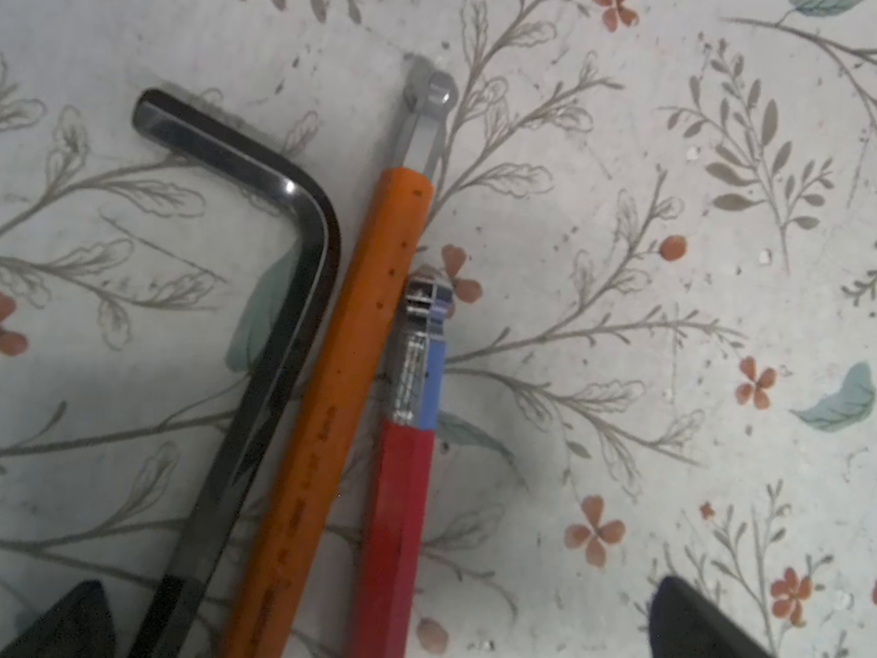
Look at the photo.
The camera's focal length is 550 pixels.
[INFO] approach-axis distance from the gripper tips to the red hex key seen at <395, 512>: 0.6 in.
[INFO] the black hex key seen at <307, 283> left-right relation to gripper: Left.
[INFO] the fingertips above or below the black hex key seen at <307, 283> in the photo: Below.
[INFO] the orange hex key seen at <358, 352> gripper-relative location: Left by 0.1 in / up by 1.3 in / forward by 1.1 in.
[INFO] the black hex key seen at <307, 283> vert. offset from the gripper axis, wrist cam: Up by 1.6 in.
